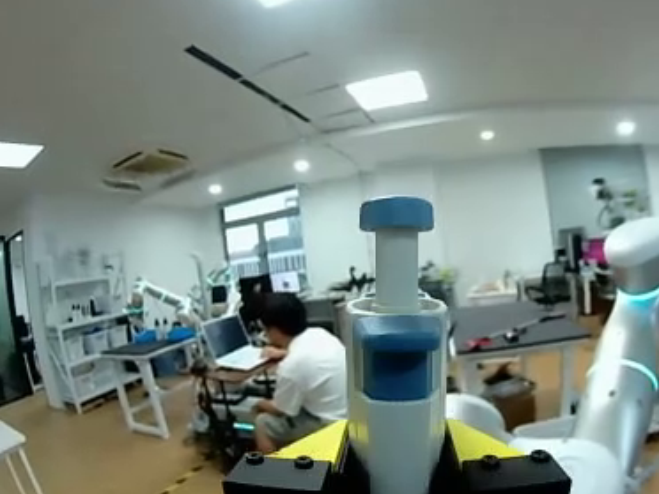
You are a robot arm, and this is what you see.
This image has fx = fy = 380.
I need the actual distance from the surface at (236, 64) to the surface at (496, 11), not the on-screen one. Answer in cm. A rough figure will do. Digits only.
170
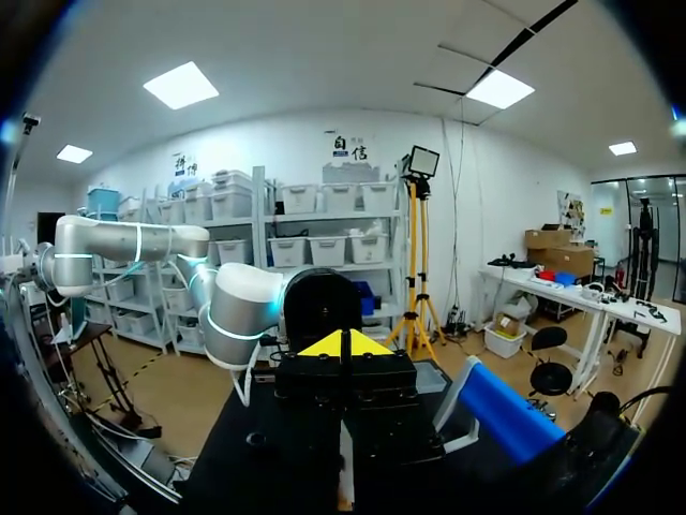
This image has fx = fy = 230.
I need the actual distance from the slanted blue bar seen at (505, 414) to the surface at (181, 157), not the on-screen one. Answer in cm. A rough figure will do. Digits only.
326
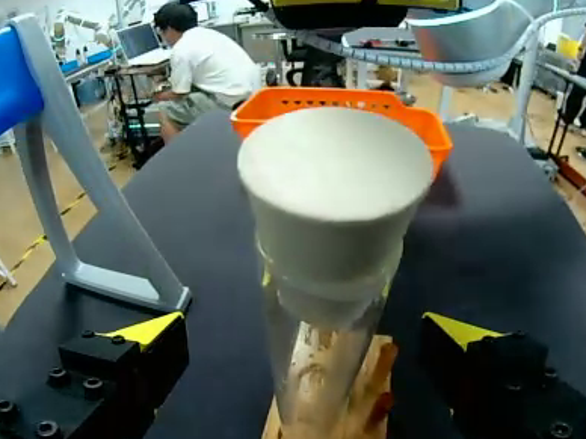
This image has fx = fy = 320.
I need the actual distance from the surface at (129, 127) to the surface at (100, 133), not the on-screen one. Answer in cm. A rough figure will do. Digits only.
119
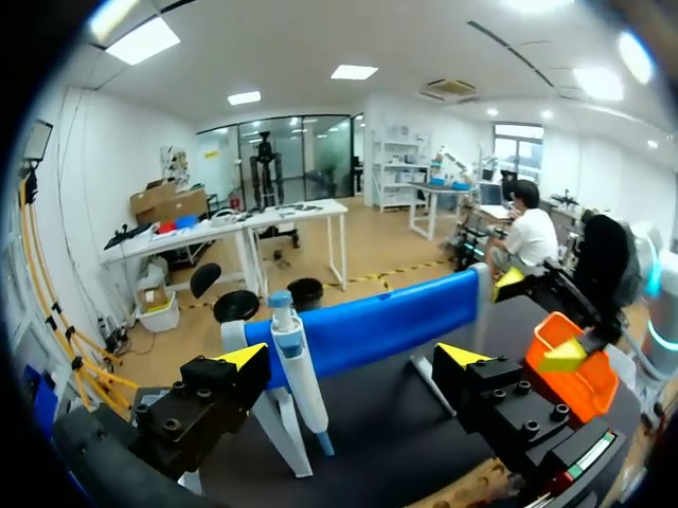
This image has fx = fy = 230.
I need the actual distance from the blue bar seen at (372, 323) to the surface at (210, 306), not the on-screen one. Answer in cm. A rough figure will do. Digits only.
212
